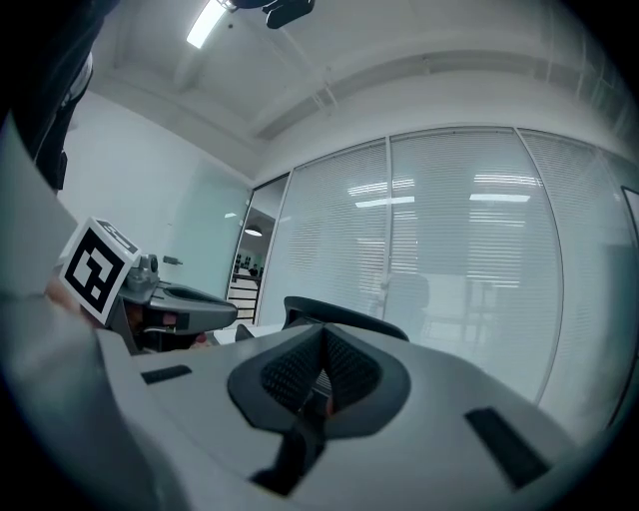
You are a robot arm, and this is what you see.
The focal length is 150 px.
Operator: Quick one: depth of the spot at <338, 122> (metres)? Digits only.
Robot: 1.438
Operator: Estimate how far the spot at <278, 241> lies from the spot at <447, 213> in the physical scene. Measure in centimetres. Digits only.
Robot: 136.3
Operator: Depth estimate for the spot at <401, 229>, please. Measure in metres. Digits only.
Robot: 0.831
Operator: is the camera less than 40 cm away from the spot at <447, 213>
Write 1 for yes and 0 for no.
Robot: 0
